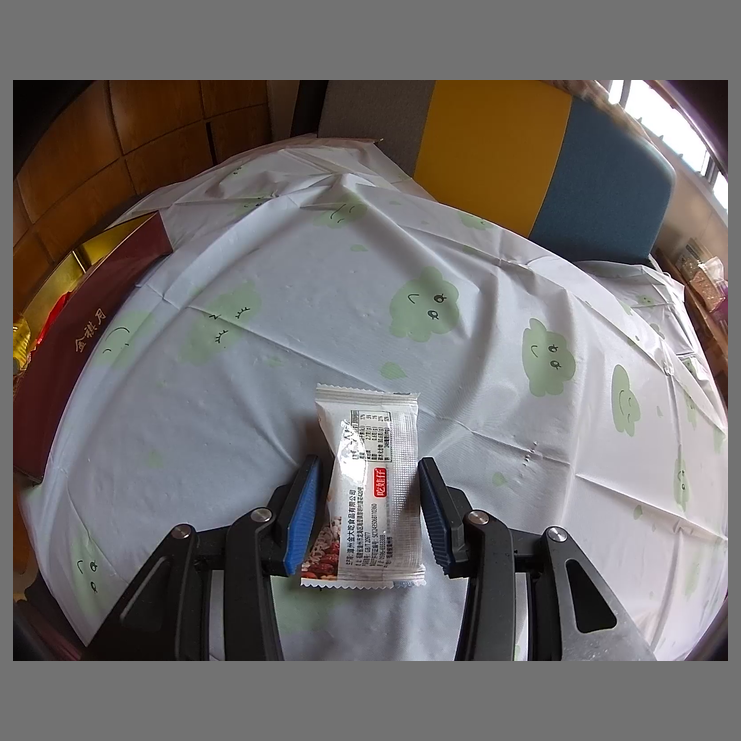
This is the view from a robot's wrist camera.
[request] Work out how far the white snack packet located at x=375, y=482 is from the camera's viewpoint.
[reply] 10.3 cm
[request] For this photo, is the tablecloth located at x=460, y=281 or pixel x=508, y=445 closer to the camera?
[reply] pixel x=508, y=445
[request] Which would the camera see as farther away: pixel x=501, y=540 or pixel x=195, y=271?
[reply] pixel x=195, y=271
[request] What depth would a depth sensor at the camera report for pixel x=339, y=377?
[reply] 14.3 cm
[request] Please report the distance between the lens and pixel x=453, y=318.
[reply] 16.9 cm
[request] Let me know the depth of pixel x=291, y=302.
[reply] 16.5 cm
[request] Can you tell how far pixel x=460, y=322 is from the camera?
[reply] 16.8 cm
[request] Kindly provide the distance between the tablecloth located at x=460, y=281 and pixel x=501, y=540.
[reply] 17.6 cm
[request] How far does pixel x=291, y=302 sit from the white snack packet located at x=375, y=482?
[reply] 12.3 cm
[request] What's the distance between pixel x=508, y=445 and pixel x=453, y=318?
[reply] 8.7 cm
